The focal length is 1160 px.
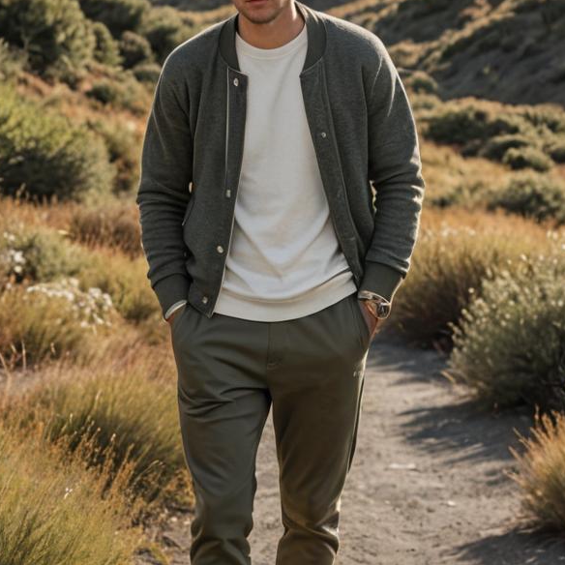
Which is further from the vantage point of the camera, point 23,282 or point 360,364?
point 23,282

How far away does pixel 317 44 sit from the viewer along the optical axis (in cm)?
335

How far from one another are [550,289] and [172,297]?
5.69 meters

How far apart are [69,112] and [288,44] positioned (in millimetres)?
14978

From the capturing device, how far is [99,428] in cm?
571

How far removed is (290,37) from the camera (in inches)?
132

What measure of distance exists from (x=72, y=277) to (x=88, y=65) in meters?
15.6

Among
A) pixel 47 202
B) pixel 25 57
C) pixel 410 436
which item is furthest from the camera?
pixel 25 57

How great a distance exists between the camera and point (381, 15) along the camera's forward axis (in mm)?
54935

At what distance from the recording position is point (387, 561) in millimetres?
5726

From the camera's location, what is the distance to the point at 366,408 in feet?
28.4

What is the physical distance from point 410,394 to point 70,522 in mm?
5380

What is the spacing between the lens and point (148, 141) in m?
3.60

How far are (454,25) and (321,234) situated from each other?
159 feet

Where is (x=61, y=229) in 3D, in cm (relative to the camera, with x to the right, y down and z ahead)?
(-212, -51, 1103)

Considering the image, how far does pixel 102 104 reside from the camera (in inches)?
830

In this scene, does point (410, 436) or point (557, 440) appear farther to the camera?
point (410, 436)

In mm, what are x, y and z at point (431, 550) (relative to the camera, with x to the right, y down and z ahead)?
(752, 1358, 5899)

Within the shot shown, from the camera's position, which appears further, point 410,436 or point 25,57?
point 25,57

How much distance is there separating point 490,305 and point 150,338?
2.61 meters

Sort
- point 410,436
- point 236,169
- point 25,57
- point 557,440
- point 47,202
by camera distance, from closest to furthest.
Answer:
point 236,169
point 557,440
point 410,436
point 47,202
point 25,57

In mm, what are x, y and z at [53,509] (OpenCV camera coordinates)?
(-824, 818, 4110)

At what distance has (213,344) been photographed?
330cm
